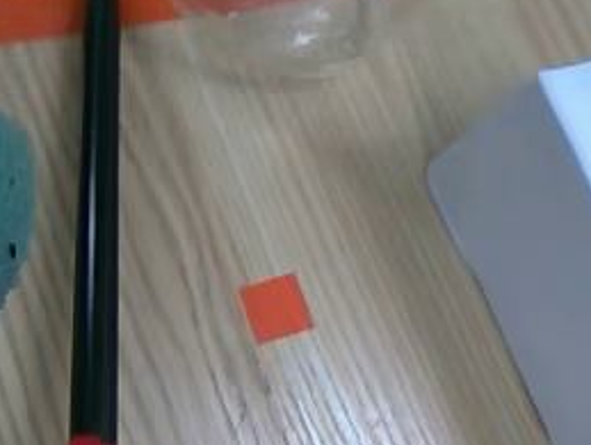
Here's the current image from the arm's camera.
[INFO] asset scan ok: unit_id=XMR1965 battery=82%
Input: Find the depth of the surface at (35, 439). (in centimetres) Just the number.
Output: 26.0
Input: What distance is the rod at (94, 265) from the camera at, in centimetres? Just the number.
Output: 26.2
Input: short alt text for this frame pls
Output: Assorted objects on a wood-grain surface
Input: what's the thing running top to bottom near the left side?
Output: It's a long, thin, shiny black rod with a bit of red at its bottom end.
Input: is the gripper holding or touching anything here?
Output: No gripper fingers are clearly in view, and nothing can be seen being held.
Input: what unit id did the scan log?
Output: The scan logged unit id XMR1965.
